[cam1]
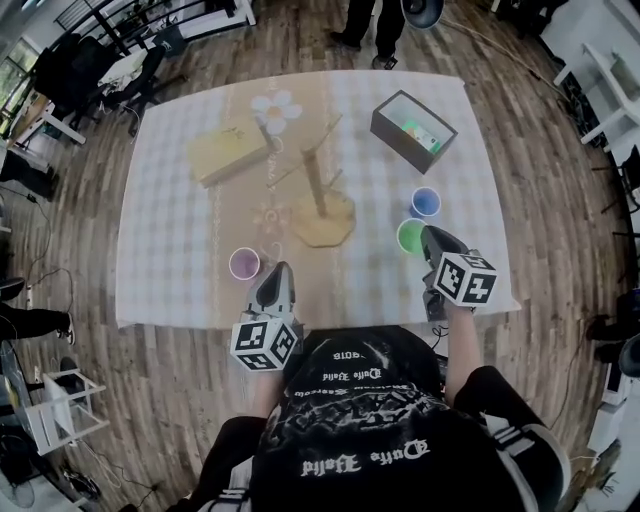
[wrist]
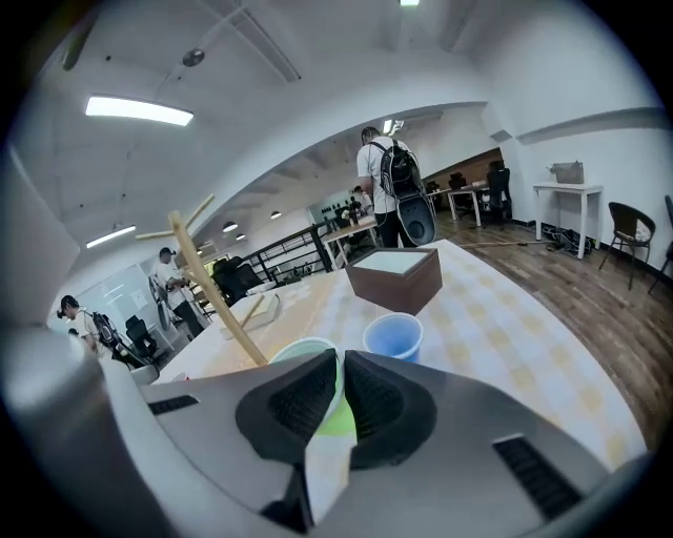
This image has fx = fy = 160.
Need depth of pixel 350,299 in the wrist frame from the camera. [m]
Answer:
0.45 m.
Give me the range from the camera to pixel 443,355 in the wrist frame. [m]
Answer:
0.20 m.
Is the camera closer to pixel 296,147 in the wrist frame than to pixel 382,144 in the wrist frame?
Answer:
Nope.
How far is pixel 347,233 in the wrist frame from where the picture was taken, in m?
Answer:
2.42 m.
